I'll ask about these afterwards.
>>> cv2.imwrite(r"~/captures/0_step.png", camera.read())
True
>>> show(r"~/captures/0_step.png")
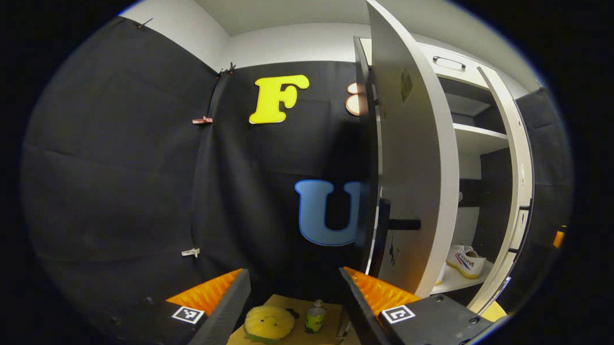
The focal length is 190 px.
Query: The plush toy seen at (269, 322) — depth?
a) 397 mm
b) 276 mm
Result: a
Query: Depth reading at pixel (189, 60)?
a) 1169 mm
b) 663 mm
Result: b
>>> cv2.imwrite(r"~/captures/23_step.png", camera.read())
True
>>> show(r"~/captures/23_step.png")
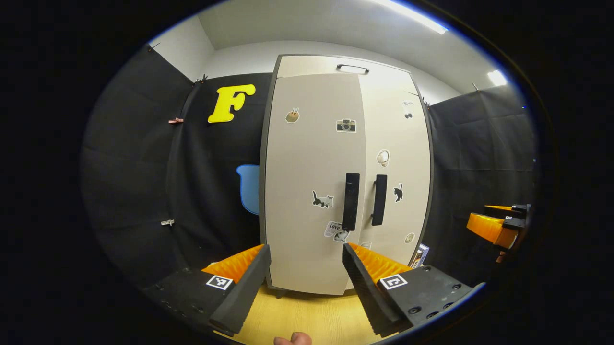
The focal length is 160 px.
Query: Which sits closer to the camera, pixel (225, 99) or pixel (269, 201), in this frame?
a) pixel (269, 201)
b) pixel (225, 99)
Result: a
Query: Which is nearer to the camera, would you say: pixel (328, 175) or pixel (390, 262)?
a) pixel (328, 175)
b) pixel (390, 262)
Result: b
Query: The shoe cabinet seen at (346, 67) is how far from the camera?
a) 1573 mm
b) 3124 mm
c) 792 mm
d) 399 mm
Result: d
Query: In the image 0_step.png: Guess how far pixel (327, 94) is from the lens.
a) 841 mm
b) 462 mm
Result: a
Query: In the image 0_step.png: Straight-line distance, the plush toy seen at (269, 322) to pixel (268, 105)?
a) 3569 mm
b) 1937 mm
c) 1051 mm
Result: c
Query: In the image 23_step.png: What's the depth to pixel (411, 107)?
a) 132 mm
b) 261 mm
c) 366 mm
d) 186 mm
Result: c
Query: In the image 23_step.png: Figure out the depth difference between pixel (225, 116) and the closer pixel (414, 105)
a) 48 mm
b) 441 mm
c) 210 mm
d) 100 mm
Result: b
